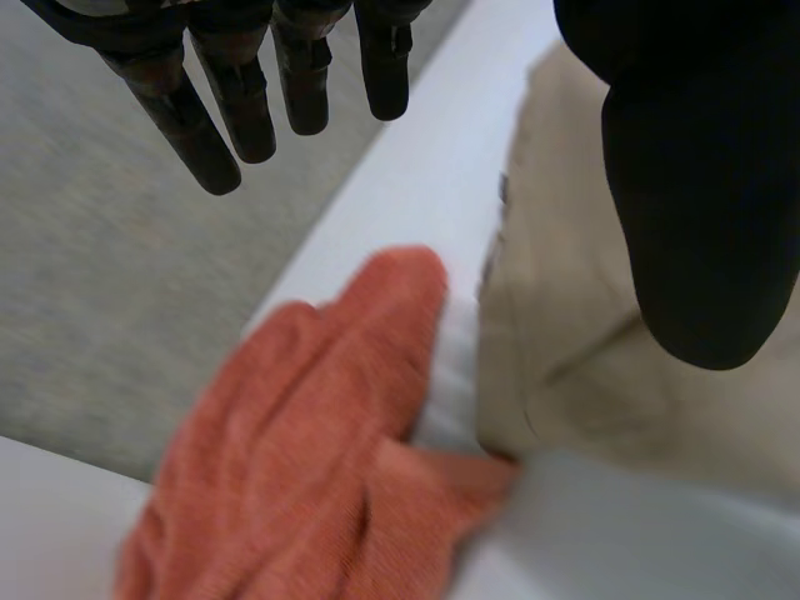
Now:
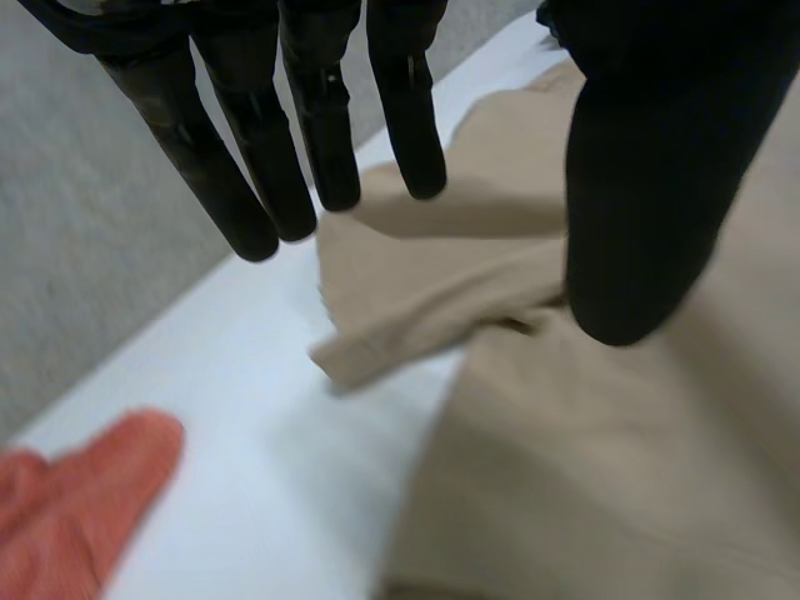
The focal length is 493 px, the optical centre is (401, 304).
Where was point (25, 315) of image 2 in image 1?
[226, 213]
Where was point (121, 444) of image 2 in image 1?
[383, 276]
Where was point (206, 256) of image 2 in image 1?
[364, 130]
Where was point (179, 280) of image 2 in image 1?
[345, 159]
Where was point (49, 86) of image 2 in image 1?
out of view
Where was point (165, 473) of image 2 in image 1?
[442, 286]
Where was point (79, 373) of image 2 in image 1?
[280, 263]
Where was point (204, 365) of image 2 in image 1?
[421, 206]
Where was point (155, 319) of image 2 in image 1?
[332, 201]
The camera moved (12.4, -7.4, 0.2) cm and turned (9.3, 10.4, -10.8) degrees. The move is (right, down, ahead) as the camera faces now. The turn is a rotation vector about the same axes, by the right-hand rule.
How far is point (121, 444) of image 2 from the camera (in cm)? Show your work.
Match in image 1: (383, 276)
Lens distortion: small
With the camera's turn undone = (383, 276) rotated by (-9.3, -10.4, 10.8) degrees = (290, 345)
Parallax in x = 290 - 121 = 169 px
Pixels from centre = 290 - 401 = -111 px
Depth = (focal length * move right - pixels from centre * move ahead) / parallax = (493 * 12.4 - (-111) * 0.2) / 169 = (6113.2 - (-22.2)) / 169 = 6135.4 / 169 = 36.3 cm
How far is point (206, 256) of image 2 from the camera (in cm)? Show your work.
Match in image 1: (364, 130)
Lens distortion: small
With the camera's turn undone = (364, 130) rotated by (-9.3, -10.4, 10.8) degrees = (301, 200)
Parallax in x = 301 - 206 = 95 px
Pixels from centre = 301 - 401 = -100 px
Depth = (focal length * move right - pixels from centre * move ahead) / parallax = (493 * 12.4 - (-100) * 0.2) / 95 = (6113.2 - (-20)) / 95 = 6133.2 / 95 = 64.6 cm
